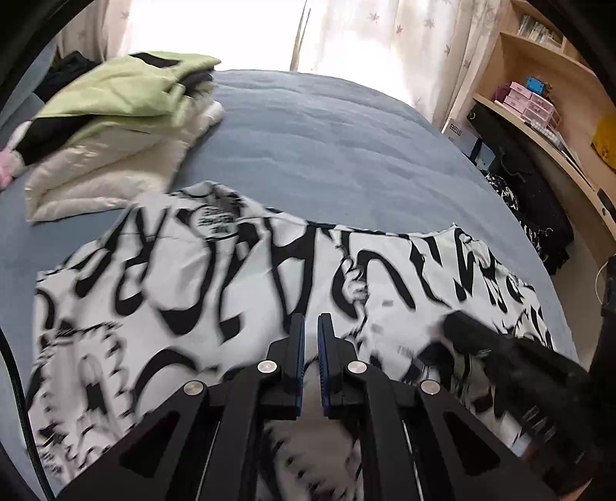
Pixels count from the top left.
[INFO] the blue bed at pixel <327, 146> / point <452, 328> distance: 393 millimeters
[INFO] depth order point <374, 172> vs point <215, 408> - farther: point <374, 172>
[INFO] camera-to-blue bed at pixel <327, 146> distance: 424 millimeters
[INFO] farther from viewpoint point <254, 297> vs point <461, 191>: point <461, 191>
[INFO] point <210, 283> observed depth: 155 millimeters
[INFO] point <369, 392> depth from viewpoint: 64 millimeters
